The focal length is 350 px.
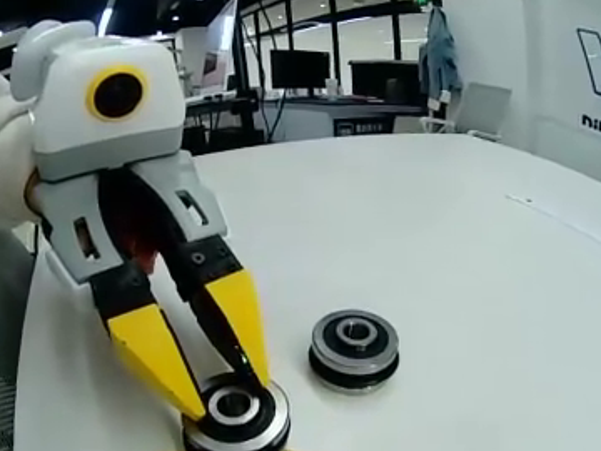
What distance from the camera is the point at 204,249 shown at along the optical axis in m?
0.146

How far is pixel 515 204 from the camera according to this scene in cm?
41.8

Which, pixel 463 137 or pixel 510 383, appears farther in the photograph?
pixel 463 137

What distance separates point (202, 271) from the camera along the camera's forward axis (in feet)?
0.453

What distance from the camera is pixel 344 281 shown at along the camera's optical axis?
236mm

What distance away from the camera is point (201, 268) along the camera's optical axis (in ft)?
0.456

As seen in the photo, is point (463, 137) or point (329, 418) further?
point (463, 137)

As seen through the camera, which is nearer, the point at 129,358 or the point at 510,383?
the point at 129,358

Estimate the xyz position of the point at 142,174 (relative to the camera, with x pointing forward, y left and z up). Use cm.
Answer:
(16.5, 7.8, 2.8)

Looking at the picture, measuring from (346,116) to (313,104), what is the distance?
22.4 cm

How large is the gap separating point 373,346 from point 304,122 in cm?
229.6

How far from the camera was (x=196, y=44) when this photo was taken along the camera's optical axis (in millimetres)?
5024

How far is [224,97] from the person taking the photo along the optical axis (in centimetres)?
73.8

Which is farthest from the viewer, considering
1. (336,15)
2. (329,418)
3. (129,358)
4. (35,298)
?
(336,15)

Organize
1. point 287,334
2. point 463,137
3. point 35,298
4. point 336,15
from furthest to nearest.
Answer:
1. point 336,15
2. point 463,137
3. point 35,298
4. point 287,334

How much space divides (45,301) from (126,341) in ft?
0.535

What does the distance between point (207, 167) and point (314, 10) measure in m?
4.522

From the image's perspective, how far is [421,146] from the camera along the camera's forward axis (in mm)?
764

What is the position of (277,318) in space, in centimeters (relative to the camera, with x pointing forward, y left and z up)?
(19.8, 1.2, -5.3)

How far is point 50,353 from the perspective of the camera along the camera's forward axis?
159mm

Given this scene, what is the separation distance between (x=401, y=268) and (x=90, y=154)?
0.215 m

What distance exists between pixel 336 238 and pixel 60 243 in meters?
0.220

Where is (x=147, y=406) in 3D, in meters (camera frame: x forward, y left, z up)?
(0.133, 0.068, -0.081)
